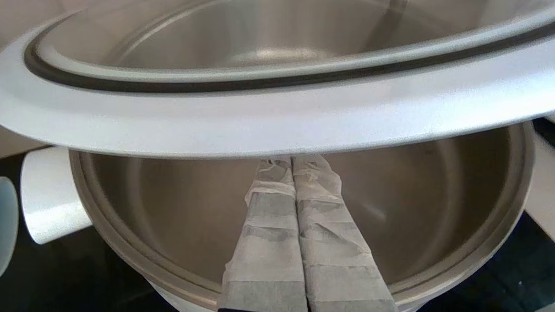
How far do you reckon the surface at (38, 133) is from the surface at (449, 200), in cm?
Answer: 27.5cm
What's the length of the vector from the surface at (513, 278) to the surface at (201, 58), in cm?
Answer: 34.6cm
Now find how far the surface at (78, 210) is from the surface at (448, 179). Report lengths in cm.
Answer: 27.8cm
In terms of depth, which comes first from the camera: the surface at (38, 133) or the surface at (78, 210)?
Answer: the surface at (38, 133)
For the surface at (28, 22) and the surface at (449, 200), which is farther from the camera?
Answer: the surface at (28, 22)
